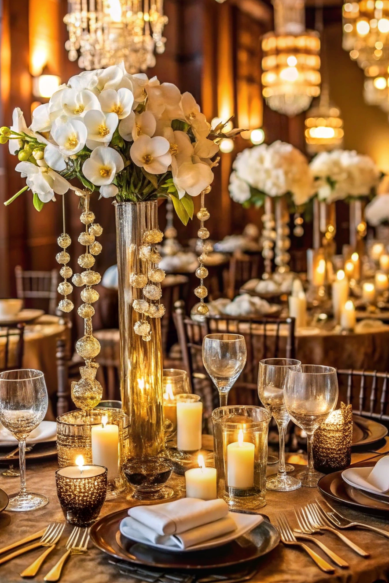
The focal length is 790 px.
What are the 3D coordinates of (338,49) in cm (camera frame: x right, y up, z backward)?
(257, 432, -1413)

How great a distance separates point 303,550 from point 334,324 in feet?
8.16

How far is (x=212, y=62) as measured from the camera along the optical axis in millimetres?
9804

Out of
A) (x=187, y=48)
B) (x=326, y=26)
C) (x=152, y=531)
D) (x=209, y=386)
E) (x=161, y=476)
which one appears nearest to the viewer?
(x=152, y=531)

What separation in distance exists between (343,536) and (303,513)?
0.44ft

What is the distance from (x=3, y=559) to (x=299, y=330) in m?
2.46

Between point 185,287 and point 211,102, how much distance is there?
541 cm

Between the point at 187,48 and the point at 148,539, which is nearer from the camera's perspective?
the point at 148,539

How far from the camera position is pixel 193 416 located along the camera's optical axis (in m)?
1.65

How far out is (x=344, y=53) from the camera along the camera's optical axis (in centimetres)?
1417

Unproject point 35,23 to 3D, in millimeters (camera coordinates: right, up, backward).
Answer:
(-1379, 2326, -6850)

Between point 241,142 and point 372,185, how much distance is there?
6.16 m

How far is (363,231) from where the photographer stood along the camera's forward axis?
5200 mm

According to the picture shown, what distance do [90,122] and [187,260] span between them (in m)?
4.92

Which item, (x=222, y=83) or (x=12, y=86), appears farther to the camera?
(x=222, y=83)

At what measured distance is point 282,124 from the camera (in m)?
13.0

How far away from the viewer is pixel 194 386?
11.2ft

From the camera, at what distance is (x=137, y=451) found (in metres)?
1.55

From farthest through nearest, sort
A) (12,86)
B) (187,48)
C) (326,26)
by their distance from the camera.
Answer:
(326,26)
(187,48)
(12,86)

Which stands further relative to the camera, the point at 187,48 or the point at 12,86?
the point at 187,48

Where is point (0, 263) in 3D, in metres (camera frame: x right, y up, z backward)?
(-1.56, 0.23, -6.38)

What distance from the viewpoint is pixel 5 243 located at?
6.36 m

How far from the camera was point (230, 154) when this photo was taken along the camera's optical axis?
411 inches
